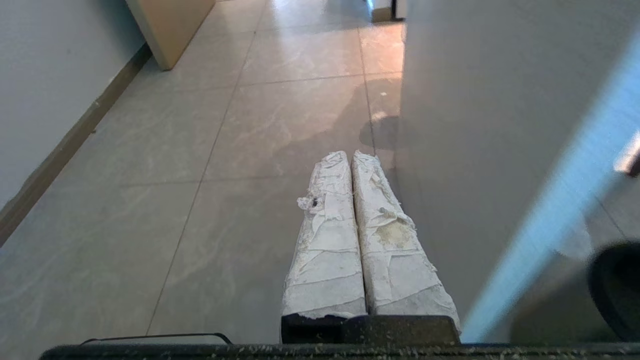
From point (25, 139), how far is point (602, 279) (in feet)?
5.351

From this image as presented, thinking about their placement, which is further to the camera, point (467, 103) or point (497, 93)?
point (467, 103)

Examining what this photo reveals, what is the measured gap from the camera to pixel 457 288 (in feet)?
1.550

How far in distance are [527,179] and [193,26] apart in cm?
220.7

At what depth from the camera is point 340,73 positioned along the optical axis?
4.969 ft

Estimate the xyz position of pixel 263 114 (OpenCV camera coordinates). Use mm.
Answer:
(-238, -276, 1362)

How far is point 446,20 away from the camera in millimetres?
446

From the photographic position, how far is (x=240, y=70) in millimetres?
1634

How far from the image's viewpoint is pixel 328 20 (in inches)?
76.50

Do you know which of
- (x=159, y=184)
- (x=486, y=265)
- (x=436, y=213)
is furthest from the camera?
(x=159, y=184)

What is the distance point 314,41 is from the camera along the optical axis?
1765 millimetres

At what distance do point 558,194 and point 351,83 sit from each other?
127.5 centimetres

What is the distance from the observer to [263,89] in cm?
149.2

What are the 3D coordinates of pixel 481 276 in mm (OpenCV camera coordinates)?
(192, 115, 379)

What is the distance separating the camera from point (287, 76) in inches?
60.86

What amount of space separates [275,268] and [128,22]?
1646 mm

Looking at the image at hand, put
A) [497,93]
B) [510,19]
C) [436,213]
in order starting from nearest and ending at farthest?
1. [510,19]
2. [497,93]
3. [436,213]

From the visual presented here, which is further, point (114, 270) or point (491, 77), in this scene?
point (114, 270)

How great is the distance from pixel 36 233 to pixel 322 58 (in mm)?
1362

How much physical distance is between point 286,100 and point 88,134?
87.0cm

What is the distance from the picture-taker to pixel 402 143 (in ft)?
3.018

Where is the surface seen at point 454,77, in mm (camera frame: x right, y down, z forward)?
(179, -136, 428)

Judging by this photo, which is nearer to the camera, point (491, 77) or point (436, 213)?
point (491, 77)
